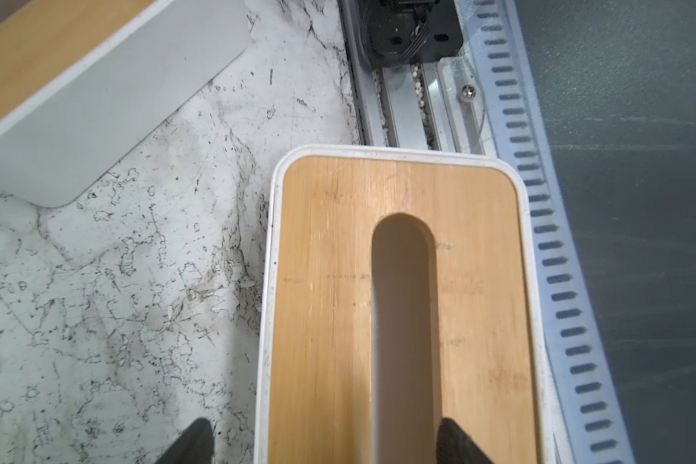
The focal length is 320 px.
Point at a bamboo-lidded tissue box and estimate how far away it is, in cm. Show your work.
Location: (372, 211)
Edge pixels: (261, 337), (544, 345)
Size in pixels = √((544 - 261)² + (345 - 337)²) = 283 px
Physical size ≈ 12.4 cm
Depth = focal length · physical size / size in pixels = 320 · 12.4 / 283 = 14.0 cm
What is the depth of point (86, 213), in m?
0.187
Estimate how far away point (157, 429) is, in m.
0.171
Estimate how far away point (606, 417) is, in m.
0.196
